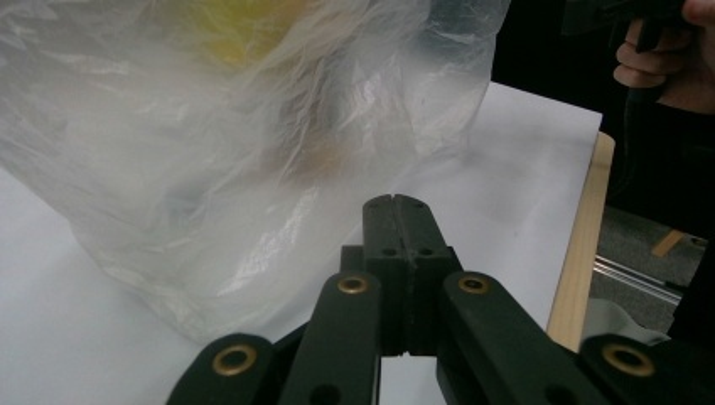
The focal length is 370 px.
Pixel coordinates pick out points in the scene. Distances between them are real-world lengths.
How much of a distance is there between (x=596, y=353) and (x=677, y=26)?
1.164ft

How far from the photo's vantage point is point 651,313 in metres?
1.11

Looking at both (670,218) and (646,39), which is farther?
(670,218)

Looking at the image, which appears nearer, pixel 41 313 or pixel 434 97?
pixel 41 313

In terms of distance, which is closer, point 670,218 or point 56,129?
point 56,129

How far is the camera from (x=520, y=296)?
235mm

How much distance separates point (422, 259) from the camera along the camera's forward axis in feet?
0.26

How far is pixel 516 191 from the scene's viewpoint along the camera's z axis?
0.33 metres

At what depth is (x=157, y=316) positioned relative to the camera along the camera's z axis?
19.6cm

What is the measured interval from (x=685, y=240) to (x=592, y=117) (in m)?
1.29

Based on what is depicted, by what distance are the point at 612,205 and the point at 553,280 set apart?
4.417 ft

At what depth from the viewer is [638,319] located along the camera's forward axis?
1089mm

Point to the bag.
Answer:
(220, 142)

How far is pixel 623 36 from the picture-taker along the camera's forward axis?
31.3 centimetres

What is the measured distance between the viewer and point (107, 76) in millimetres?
98

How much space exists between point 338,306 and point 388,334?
0.02 m

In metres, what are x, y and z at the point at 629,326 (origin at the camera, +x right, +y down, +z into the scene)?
(0.259, 0.118, 0.345)

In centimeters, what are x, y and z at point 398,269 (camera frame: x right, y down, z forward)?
(0.9, 1.5, 8.1)
